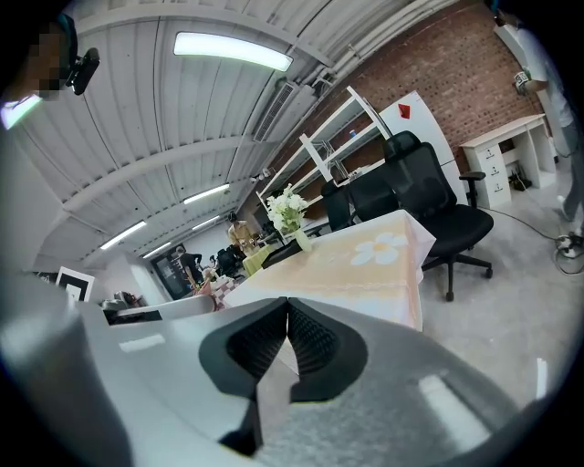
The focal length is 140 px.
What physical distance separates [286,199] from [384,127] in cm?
164.1

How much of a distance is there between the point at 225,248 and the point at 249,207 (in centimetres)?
186.3

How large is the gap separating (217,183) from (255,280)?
382.4cm

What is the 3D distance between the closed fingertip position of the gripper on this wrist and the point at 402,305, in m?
0.208

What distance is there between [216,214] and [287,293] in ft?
17.370

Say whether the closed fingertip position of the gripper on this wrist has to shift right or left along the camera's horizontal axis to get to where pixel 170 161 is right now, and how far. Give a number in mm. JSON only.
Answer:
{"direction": "left", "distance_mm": 1832}

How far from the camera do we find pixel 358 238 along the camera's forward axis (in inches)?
19.70

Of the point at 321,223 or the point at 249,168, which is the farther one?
the point at 249,168

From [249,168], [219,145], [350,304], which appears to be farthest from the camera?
[249,168]

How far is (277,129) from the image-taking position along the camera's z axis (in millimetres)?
2305

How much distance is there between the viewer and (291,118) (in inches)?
83.65

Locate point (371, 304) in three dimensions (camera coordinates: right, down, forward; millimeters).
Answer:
(146, 130, 206)

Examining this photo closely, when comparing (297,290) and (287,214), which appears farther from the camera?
(287,214)

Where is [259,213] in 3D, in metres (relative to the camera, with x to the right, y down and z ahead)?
(-0.937, -0.541, 4.298)

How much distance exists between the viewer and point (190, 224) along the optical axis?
4501 millimetres

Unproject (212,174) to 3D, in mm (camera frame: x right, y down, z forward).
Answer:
(-1915, -1403, 3040)

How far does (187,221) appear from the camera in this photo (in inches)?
175.89

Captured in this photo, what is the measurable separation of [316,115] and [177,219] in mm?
4885

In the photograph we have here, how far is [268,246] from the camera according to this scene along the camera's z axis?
7.953 ft

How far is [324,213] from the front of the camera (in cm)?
282.4

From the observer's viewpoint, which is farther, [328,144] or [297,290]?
[328,144]

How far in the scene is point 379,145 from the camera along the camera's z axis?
1.670 meters

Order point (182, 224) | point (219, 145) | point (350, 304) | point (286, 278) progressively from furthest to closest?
point (182, 224)
point (219, 145)
point (286, 278)
point (350, 304)

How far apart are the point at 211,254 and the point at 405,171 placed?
580.7 centimetres

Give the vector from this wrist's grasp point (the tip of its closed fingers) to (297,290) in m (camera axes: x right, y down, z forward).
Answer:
(0.034, 0.129, 0.294)

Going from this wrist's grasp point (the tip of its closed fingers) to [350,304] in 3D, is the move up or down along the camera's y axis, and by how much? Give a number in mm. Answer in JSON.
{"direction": "down", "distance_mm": 90}

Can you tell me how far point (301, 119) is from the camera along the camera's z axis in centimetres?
222.1
